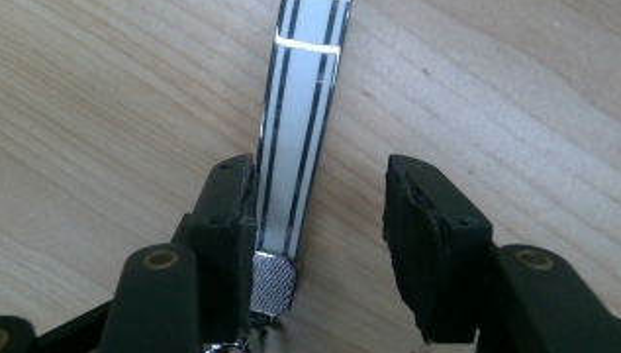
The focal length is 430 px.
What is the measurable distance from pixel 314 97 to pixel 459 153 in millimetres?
47

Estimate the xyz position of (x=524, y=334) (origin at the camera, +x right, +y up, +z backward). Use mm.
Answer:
(29, -21, -59)

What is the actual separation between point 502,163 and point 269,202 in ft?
0.23

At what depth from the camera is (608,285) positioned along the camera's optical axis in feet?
0.41

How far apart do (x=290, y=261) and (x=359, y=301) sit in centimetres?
2.7

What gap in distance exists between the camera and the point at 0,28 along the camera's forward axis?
4.84 inches

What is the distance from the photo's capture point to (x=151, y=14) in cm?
12.2

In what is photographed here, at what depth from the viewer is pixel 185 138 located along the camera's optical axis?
12.4cm

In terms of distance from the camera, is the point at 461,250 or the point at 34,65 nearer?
the point at 461,250

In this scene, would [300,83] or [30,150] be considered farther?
[30,150]

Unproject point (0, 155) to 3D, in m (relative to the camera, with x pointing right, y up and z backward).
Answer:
(-0.096, 0.006, -0.126)

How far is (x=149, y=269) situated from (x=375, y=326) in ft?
0.27

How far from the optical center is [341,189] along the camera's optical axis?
0.408ft

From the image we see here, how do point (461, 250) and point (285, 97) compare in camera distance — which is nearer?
point (461, 250)

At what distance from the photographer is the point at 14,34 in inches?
4.84

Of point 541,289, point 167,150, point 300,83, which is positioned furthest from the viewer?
point 167,150

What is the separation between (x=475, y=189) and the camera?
12.4 cm

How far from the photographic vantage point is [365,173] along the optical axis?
0.12 metres

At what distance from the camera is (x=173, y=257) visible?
69 millimetres

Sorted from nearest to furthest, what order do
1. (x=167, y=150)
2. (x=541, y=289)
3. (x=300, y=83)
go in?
(x=541, y=289) < (x=300, y=83) < (x=167, y=150)

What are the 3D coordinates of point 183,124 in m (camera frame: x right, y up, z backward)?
(-0.038, 0.015, -0.124)

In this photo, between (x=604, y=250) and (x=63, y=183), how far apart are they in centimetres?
15.9

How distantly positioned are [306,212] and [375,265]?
0.03m
